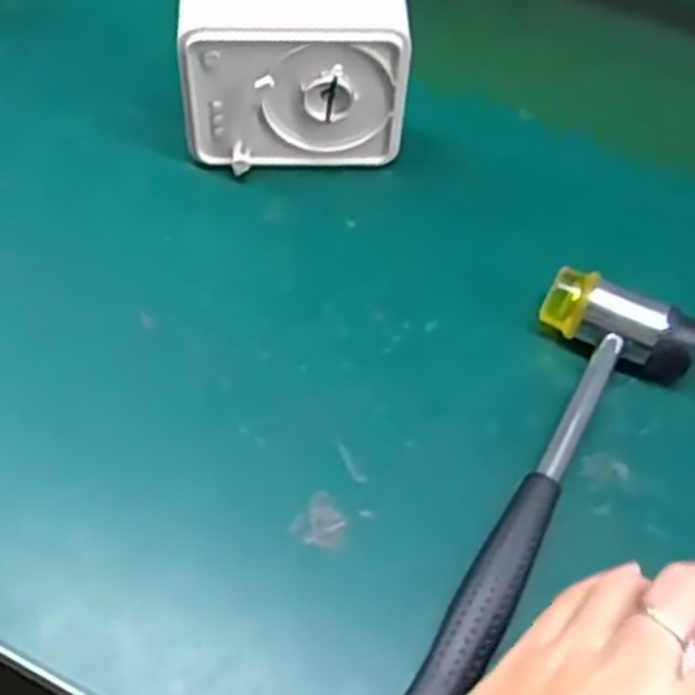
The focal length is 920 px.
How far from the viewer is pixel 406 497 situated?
0.42 m

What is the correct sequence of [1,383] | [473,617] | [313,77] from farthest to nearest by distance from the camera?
1. [313,77]
2. [1,383]
3. [473,617]

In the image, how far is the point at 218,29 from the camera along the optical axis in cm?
49.1

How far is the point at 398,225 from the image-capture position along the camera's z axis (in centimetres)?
54.4

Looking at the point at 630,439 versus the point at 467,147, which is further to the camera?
the point at 467,147

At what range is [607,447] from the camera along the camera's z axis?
1.471 ft

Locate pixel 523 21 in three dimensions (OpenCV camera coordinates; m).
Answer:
(0.196, -0.363, 1.038)

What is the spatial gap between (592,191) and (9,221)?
1.204 feet

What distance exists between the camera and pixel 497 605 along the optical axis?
1.242 feet

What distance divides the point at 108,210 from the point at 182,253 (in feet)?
0.18

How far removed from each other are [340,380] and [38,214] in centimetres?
21.0

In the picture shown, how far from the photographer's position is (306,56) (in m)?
0.50

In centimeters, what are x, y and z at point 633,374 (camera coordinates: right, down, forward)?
(14.7, 1.4, 47.6)

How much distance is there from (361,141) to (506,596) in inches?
11.42

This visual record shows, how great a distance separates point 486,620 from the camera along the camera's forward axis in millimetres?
374

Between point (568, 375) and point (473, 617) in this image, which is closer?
point (473, 617)

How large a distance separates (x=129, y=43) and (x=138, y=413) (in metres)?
0.31

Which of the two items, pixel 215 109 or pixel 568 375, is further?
pixel 215 109

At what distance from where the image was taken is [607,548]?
1.348ft

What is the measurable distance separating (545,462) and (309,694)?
0.15 metres

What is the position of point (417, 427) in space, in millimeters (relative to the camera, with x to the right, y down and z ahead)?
(34, 40, 451)

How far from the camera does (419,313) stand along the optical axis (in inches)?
19.68

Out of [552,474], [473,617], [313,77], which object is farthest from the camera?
[313,77]
